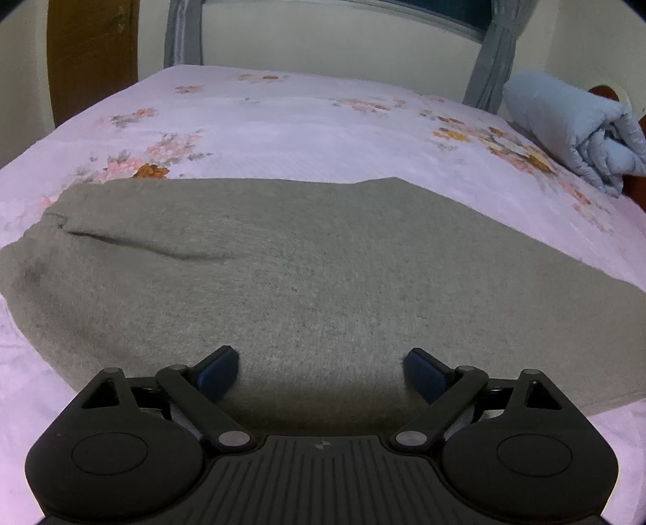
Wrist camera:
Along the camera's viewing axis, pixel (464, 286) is 22.5 centimetres out.
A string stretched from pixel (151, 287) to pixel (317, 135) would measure 35.7 centimetres.
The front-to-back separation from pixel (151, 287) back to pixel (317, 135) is 25.2 centimetres.
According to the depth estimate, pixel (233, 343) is 16.5 centimetres from the camera.
